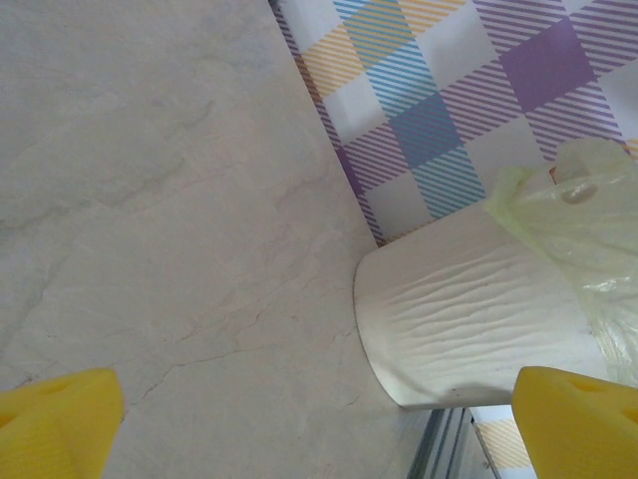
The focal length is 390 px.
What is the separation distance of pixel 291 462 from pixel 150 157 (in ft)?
0.88

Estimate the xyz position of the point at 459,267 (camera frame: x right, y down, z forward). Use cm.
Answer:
(14.9, 2.8, 40.0)

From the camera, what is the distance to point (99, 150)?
27.3cm

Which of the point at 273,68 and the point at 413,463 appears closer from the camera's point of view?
the point at 413,463

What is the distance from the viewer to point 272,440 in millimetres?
304

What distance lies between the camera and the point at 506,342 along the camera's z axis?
362 mm

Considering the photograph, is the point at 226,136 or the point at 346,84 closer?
the point at 226,136

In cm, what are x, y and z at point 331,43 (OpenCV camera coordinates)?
(3.0, -32.6, 64.5)

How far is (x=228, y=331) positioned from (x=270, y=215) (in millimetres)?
142

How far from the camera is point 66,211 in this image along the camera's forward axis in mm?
240

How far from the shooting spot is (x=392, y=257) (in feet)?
1.57

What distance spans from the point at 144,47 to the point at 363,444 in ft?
1.42

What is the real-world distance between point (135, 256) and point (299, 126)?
334mm

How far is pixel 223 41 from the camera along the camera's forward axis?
1.508 ft

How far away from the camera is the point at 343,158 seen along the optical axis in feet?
2.23

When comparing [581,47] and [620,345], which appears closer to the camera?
[620,345]

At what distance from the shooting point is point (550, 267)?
0.34 meters
